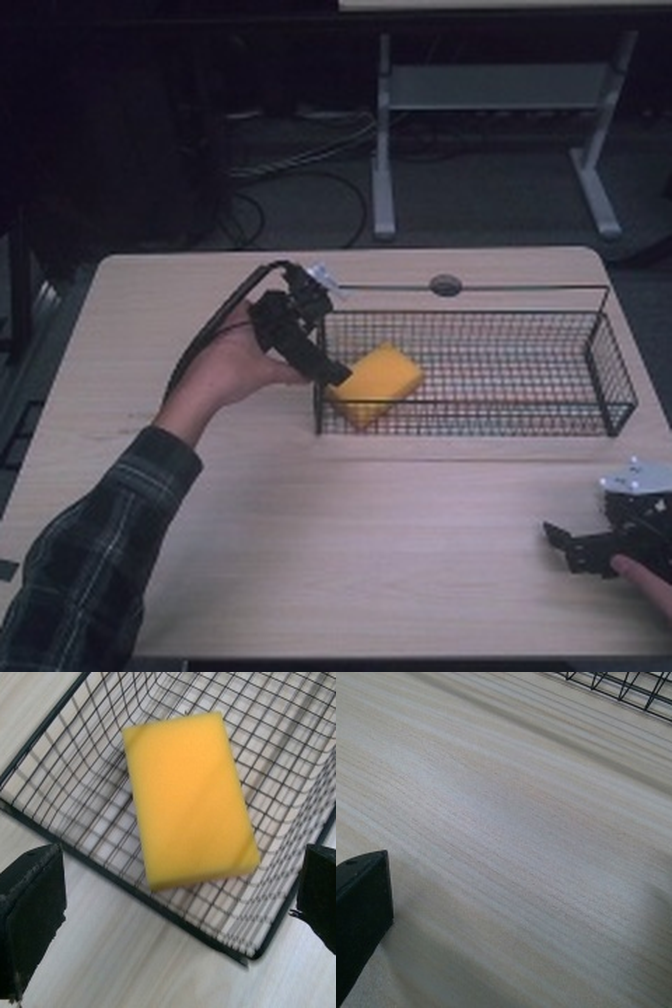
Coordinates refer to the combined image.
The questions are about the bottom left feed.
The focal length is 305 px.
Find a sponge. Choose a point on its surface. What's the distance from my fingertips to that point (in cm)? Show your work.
Where the fingertips would meet: pixel (181, 860), depth: about 11.4 cm
Sponge: pixel (188, 798), depth: about 18.5 cm
Ahead = object depth - fingertip depth = 18.5 - 11.4 = 7.1 cm
Right of the fingertips: about 1.0 cm
Down from the fingertips: about -3.3 cm
Distance = sqrt(ahead^2 + right^2 + down^2) = sqrt(7.1^2 + 1.0^2 + (-3.3)^2) = 7.9 cm
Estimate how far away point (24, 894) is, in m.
0.070
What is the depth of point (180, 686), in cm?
24.8
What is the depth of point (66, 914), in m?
0.208
